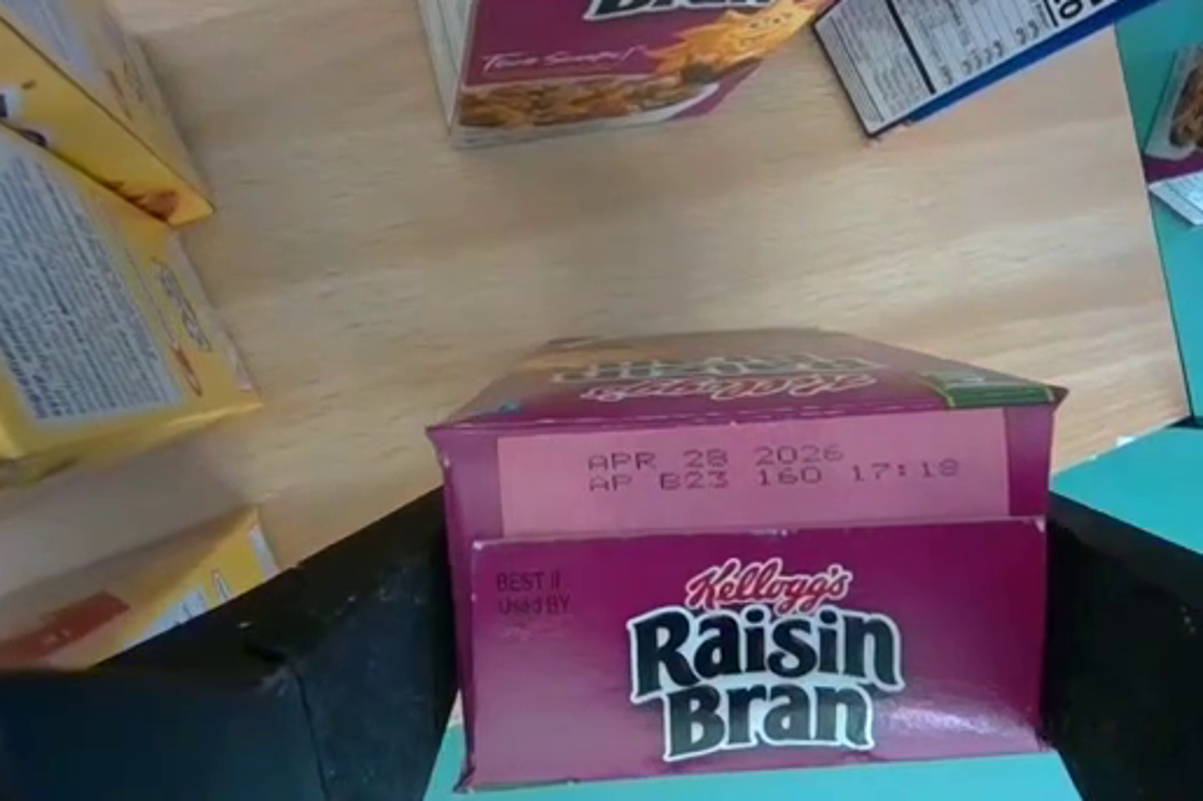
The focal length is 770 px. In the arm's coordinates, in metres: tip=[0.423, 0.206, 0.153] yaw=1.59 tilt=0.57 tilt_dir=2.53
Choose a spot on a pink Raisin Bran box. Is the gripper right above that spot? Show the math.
Pink Raisin Bran box: at (741, 561)
Spot straight below the gripper: (756, 519)
Error right in the picture ≈ -0.011 m
Error up in the picture ≈ -0.003 m
Picture right, in the arm's axes = (cos(yaw), sin(yaw)) = (cos(1.59), sin(1.59)) = (-0.019, 1.000)
Picture up, in the arm's axes = (-sin(yaw), cos(yaw)) = (-1.000, -0.019)
Move = error right * picture right + error up * picture up = -0.011 * (-0.019, 1.000) + (-0.003) * (-1.000, -0.019) = (0.003, -0.011) m
Target = tip + move = (0.423, 0.206) + (0.003, -0.011) = (0.426, 0.195) m
Distance to move = sqrt(0.003^2 + (-0.011)^2) = 0.011 m
Lined up (within 0.02 m)? 0.011 < 0.02, so yes
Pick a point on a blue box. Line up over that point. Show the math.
Blue box: at (991, 24)
Spot straight below the gripper: (756, 519)
Error right in the picture ≈ 0.078 m
Error up in the picture ≈ 0.111 m
Picture right, in the arm's axes = (cos(yaw), sin(yaw)) = (cos(1.59), sin(1.59)) = (-0.019, 1.000)
Picture up, in the arm's axes = (-sin(yaw), cos(yaw)) = (-1.000, -0.019)
Move = error right * picture right + error up * picture up = 0.078 * (-0.019, 1.000) + 0.111 * (-1.000, -0.019) = (-0.112, 0.076) m
Target = tip + move = (0.423, 0.206) + (-0.112, 0.076) = (0.311, 0.282) m
Distance to move = sqrt((-0.112)^2 + 0.076^2) = 0.135 m
Lined up to begin with (within 0.02 m)? 0.135 >= 0.02, so no
